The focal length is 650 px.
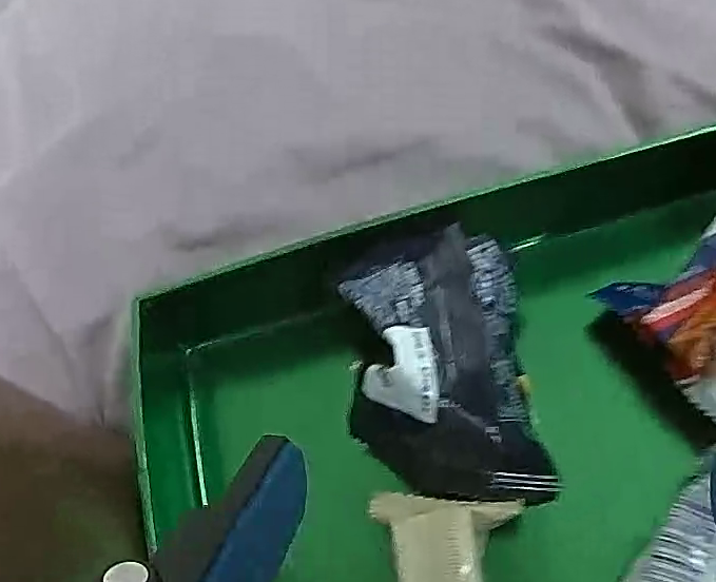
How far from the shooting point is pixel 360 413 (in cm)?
16.7

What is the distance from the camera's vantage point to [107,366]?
7.96 inches

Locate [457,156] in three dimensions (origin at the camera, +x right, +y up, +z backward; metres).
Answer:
(0.032, 0.045, -0.213)

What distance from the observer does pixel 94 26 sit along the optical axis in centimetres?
31.6

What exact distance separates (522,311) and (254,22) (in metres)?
0.184

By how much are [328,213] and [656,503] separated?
133 mm

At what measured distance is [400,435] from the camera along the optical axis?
158mm

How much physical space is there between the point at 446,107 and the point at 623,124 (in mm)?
63

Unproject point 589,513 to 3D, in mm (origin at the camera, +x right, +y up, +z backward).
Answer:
(58, -59, -156)

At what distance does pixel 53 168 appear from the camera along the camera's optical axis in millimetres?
258

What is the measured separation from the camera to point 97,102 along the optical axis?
27.5 centimetres

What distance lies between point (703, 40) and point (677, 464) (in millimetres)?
167

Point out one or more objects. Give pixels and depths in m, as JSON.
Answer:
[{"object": "dark blue packet", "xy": [445, 386], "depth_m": 0.152}, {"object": "green tray", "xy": [162, 364], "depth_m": 0.192}]

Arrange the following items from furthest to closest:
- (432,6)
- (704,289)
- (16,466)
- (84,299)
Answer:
(432,6)
(84,299)
(704,289)
(16,466)

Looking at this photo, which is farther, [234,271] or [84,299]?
[84,299]

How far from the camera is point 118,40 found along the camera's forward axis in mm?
300

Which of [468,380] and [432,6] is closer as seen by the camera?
[468,380]

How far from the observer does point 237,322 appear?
0.202 metres
